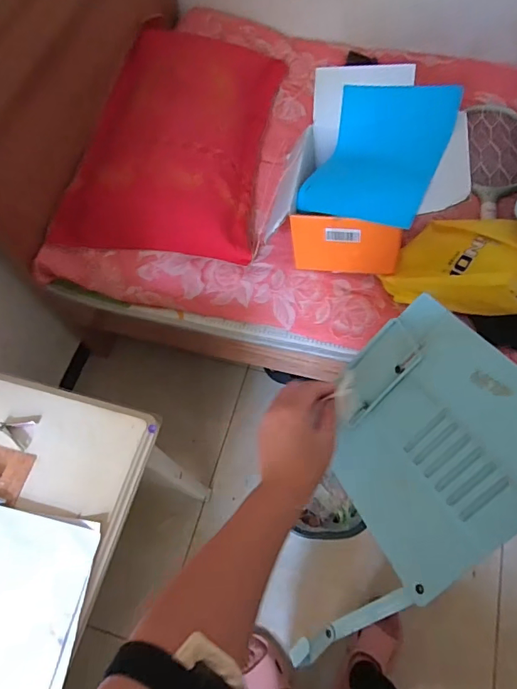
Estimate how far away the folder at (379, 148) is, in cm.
92.2
